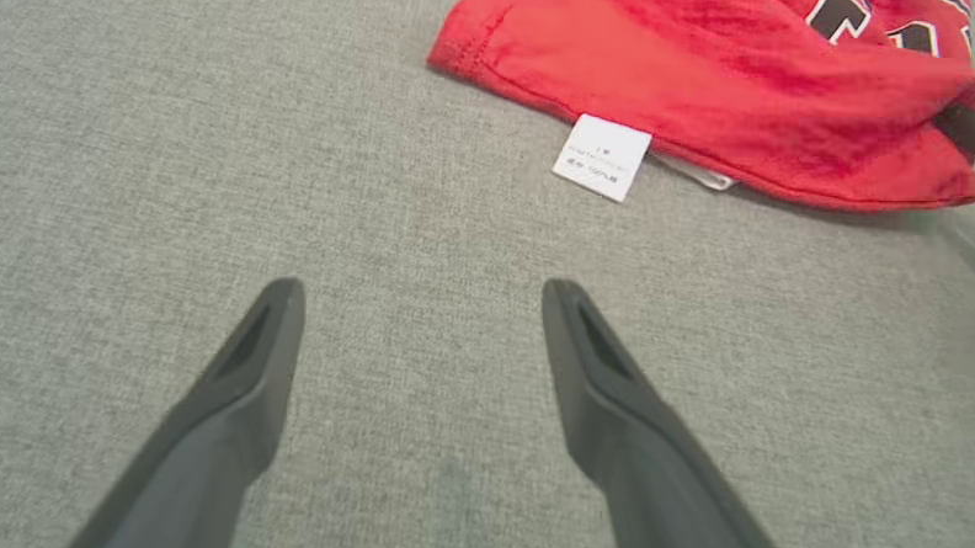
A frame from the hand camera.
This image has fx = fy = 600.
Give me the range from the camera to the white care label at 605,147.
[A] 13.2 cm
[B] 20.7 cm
[B] 20.7 cm

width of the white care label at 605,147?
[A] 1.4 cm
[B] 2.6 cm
[B] 2.6 cm

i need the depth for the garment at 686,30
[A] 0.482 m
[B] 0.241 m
[B] 0.241 m

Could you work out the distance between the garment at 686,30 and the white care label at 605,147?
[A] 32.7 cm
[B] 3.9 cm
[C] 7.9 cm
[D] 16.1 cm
[C] 7.9 cm

